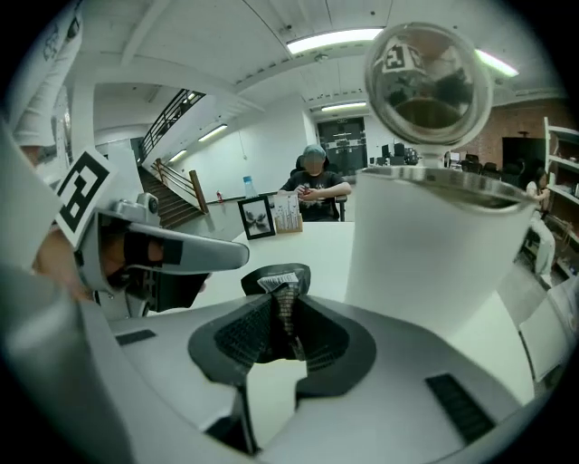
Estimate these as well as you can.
I wonder if point <239, 106> is further away from the camera than the person at <313, 177>.
1) Yes 2) No
Answer: 1
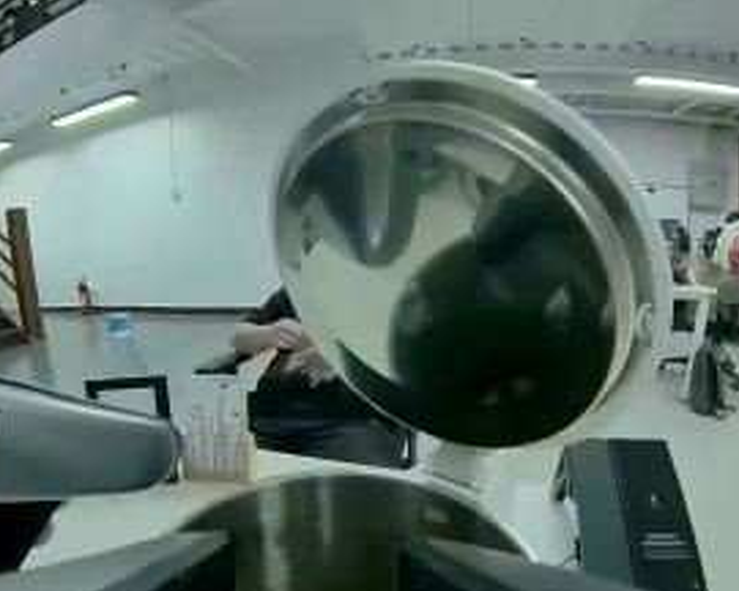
I wonder if point <124, 80> is further away from the camera than point <310, 6>.
1) No 2) Yes
Answer: 2
